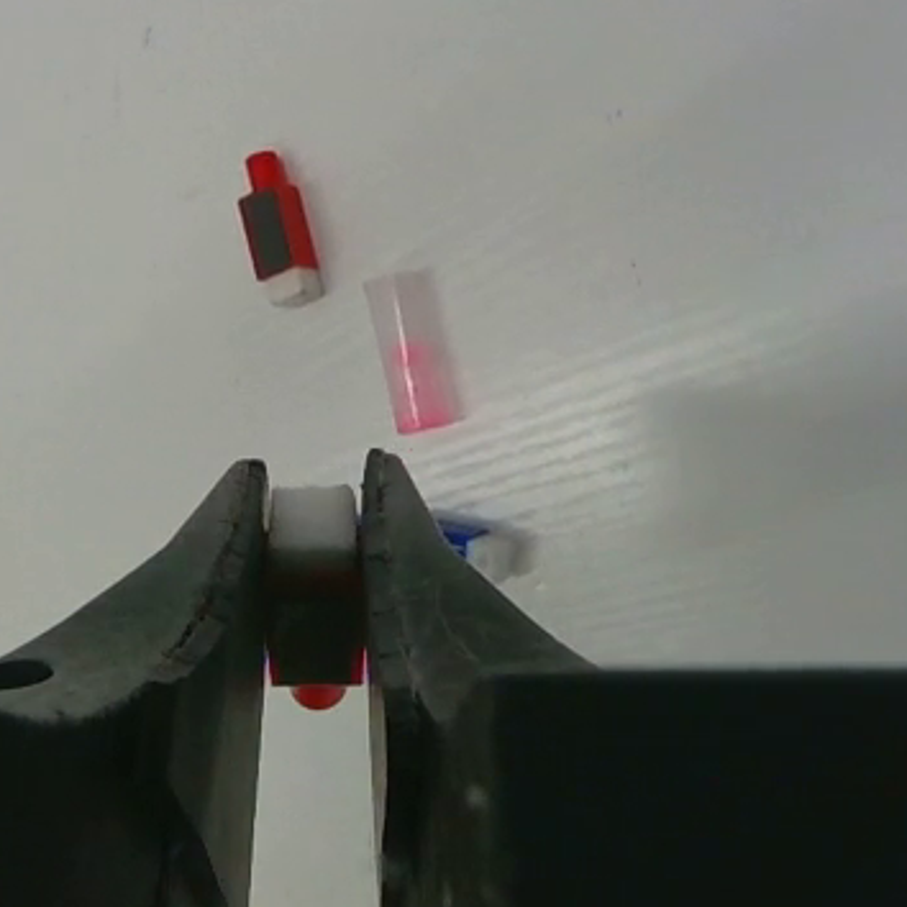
Query: Sanity check: how long is the translucent pink-tinted cap really, in centimetres? Format: JSON
Result: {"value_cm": 3.9}
Query: The translucent pink-tinted cap width, in centimetres? Format: JSON
Result: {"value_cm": 1.6}
Query: Could you estimate how far the translucent pink-tinted cap is from the camera, in centimetres? Format: JSON
Result: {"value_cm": 24.9}
